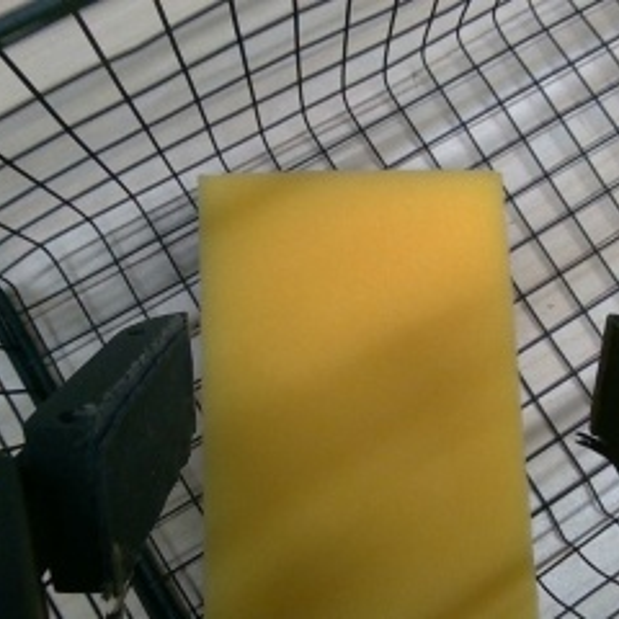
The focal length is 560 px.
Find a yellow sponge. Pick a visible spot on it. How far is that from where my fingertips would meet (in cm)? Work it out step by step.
Where the fingertips would meet: at (396, 341), depth ≈ 11.2 cm
Yellow sponge: at (367, 486), depth ≈ 11.5 cm
Ahead = object depth - fingertip depth = 11.5 - 11.2 = 0.3 cm
Right of the fingertips ≈ -0.6 cm
Down from the fingertips ≈ 3.0 cm
Total distance = √(ahead² + right² + down²) = √(0.3² + (-0.6)² + 3.0²) = 3.1 cm
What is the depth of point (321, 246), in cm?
12.2
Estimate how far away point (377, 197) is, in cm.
12.4
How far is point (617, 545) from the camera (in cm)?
15.0
